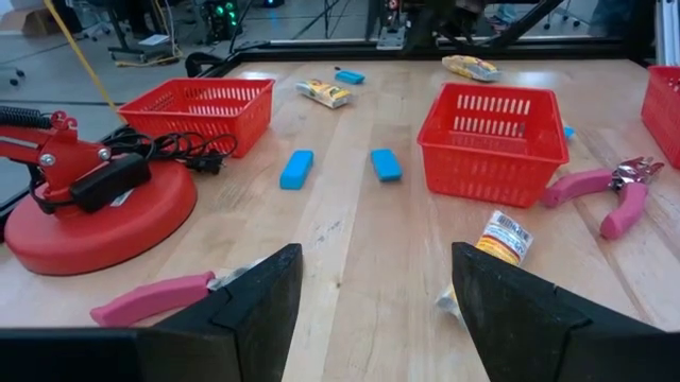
The lateral move that lines the hand up with the pink-handled metal pliers at column 631, row 176 is 9.7 in right.
The gap from the gripper tips to the basket at column 492, row 139 is around 13.1 in.
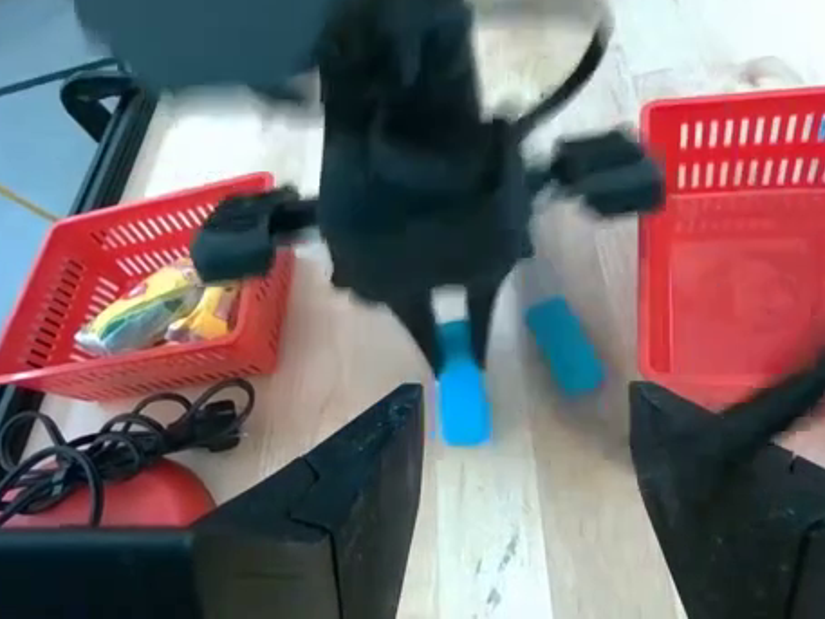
The lateral move that lines the hand up with the basket at column 791, row 228 is 6.1 in right.
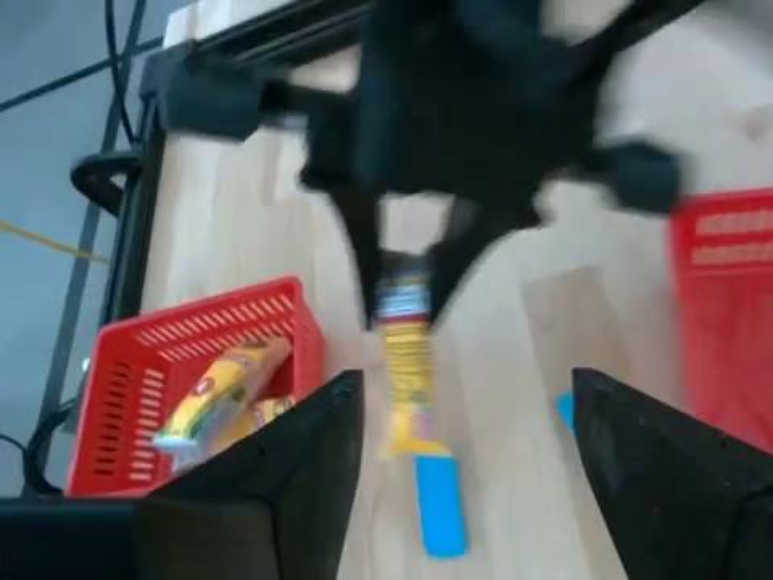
The lateral move that lines the hand up with the basket at column 157, row 352 is 7.6 in left.
